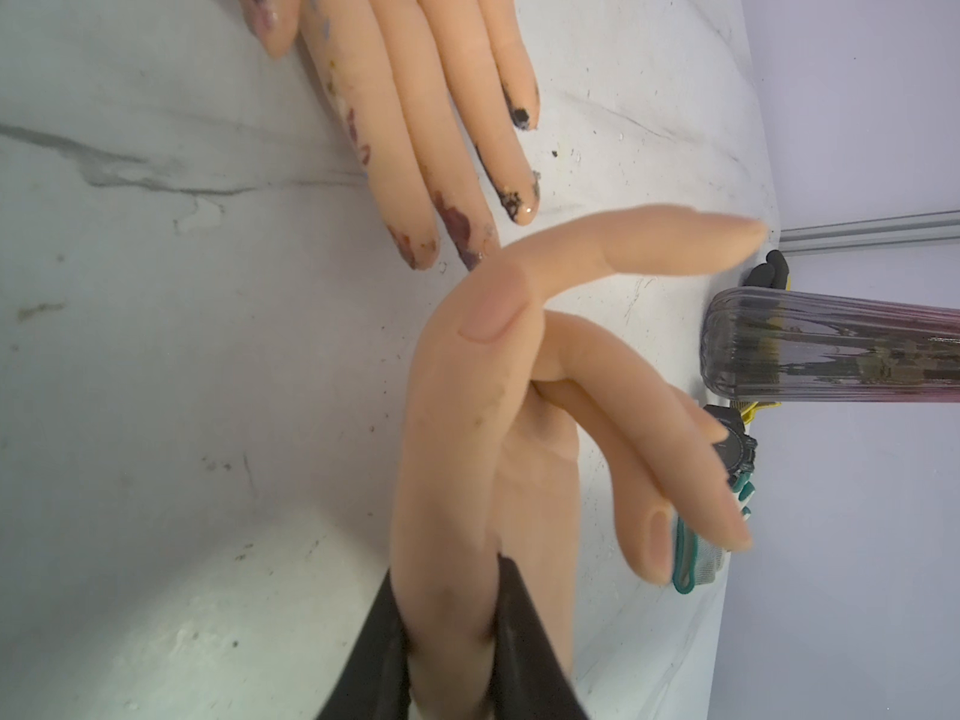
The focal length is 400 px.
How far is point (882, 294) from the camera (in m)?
0.609
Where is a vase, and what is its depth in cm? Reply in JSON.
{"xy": [789, 346], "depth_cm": 35.4}
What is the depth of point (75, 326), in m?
0.080
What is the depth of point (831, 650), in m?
0.523
